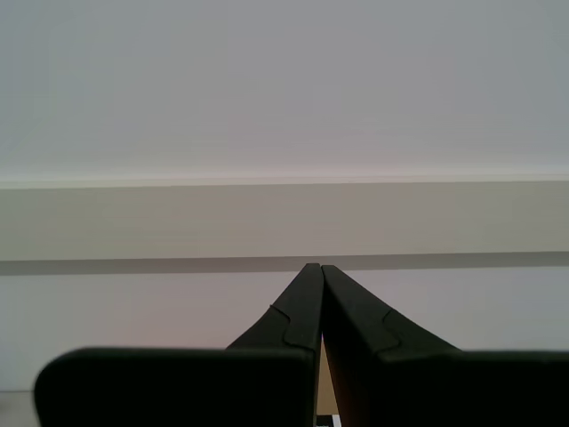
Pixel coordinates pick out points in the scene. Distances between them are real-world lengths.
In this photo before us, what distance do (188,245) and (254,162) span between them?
0.127 metres

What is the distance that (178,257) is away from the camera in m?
0.419

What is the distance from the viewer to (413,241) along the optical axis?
16.25 inches

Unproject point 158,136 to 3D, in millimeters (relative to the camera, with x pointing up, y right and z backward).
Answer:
(89, -149, -387)

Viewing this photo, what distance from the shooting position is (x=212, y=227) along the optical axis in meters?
0.406

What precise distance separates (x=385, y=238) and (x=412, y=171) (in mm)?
85

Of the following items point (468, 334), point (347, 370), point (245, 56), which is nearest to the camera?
point (347, 370)

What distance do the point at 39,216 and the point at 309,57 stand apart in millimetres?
360

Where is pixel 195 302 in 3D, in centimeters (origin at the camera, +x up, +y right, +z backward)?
(-11.6, -12.7, -45.7)

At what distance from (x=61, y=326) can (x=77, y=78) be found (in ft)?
1.099

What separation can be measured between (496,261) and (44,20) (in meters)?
0.589

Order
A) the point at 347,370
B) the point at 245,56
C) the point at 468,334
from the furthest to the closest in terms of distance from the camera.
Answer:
the point at 468,334 > the point at 245,56 > the point at 347,370

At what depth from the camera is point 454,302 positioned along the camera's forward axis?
0.460 meters

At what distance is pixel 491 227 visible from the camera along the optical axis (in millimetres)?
407

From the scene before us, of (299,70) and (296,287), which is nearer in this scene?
(296,287)

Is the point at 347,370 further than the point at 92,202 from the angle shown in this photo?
No

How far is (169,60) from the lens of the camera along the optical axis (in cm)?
36.3

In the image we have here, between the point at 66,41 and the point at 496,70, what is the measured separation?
0.459 m

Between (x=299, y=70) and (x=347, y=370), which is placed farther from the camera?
(x=299, y=70)

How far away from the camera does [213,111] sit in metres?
0.379

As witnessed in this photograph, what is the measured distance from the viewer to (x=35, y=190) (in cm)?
38.8

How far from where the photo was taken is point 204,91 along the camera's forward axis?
37.2cm

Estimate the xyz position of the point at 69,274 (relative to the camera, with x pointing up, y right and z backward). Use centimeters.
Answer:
(-7.8, -29.0, -44.6)
